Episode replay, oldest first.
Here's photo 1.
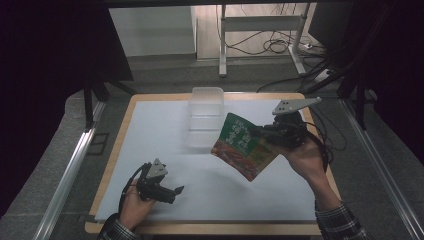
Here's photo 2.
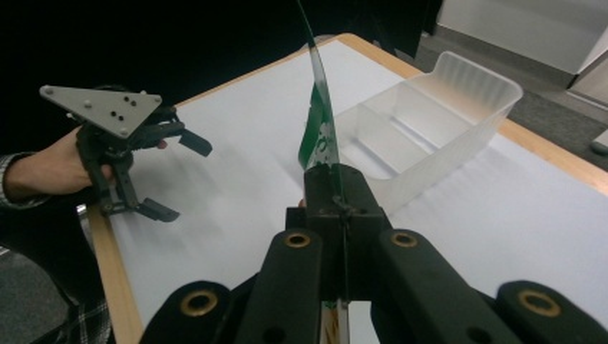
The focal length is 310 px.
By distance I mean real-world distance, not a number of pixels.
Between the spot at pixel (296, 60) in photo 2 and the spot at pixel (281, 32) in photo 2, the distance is 975mm.
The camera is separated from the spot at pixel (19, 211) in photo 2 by 355mm.
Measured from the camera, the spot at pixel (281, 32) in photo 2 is 1469mm away.
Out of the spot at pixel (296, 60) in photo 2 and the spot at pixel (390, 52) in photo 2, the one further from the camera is the spot at pixel (390, 52) in photo 2.
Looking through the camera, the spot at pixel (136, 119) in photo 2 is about 300mm away.
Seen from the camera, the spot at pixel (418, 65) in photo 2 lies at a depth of 1745mm.
